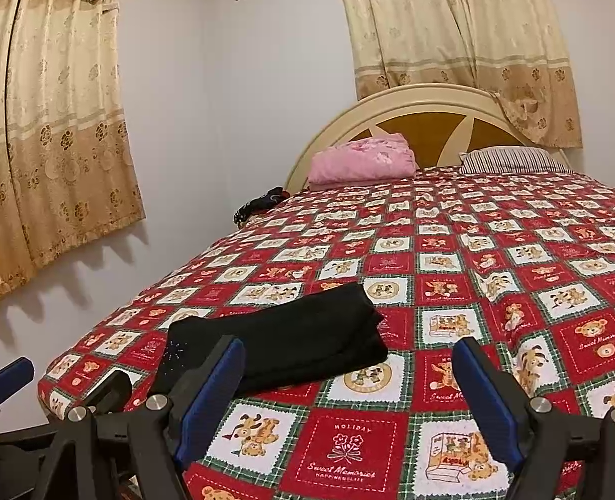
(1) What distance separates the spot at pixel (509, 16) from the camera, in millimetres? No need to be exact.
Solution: I'd estimate 1204 mm.
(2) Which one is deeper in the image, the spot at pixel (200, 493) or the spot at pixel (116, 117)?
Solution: It's the spot at pixel (116, 117).
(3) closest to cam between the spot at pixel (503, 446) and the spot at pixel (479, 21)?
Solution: The spot at pixel (503, 446) is in front.
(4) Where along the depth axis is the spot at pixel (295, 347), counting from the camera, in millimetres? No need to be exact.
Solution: 333 mm from the camera.
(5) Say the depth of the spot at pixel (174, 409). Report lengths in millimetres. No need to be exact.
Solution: I'd say 73 mm.
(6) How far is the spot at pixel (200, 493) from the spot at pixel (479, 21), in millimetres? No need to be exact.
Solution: I'd say 2296 mm.
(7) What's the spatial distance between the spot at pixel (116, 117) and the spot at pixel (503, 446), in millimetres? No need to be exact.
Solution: roughly 1732 mm
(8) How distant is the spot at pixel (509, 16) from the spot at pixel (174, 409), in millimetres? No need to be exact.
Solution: Looks like 2274 mm.
